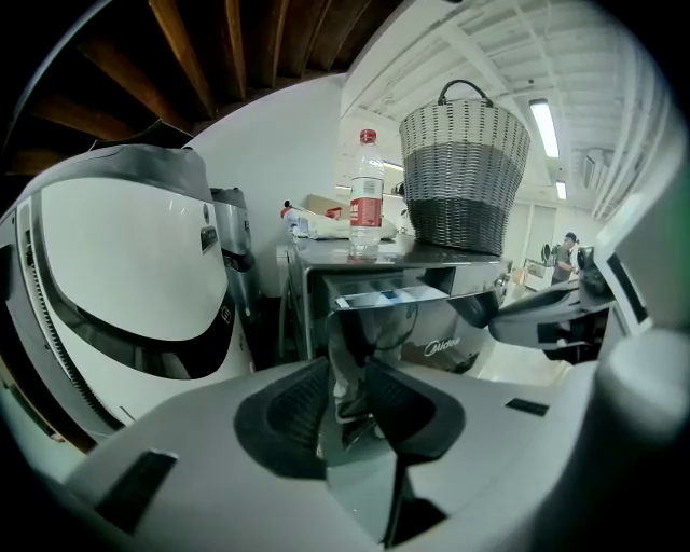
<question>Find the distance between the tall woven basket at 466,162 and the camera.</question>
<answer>approx. 0.306m</answer>
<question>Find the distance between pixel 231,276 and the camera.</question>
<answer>approx. 0.846m</answer>
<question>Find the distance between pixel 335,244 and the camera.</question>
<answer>approx. 0.316m</answer>
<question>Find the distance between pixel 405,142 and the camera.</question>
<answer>approx. 0.424m</answer>
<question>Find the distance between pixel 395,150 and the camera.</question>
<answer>approx. 2.842m</answer>
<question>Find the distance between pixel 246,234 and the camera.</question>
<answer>approx. 0.987m</answer>
